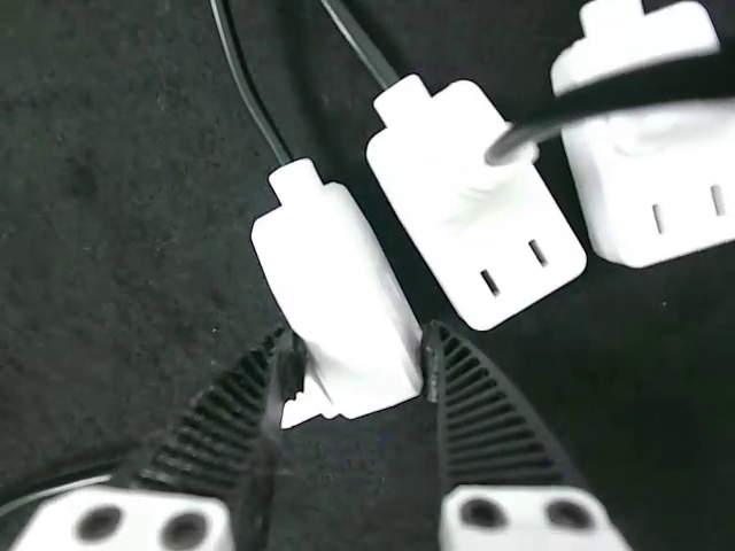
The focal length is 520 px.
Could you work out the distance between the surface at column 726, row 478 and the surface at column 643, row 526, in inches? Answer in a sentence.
The surface at column 726, row 478 and the surface at column 643, row 526 are 1.0 inches apart.
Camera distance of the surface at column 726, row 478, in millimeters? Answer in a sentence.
The depth of the surface at column 726, row 478 is 140 millimeters.
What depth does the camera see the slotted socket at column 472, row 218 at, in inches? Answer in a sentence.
From the viewpoint of this photo, the slotted socket at column 472, row 218 is 4.3 inches away.
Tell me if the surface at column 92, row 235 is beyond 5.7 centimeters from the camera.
Yes.
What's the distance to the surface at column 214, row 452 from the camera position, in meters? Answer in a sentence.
The surface at column 214, row 452 has a depth from the camera of 0.088 meters.
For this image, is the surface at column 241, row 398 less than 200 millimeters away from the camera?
Yes.
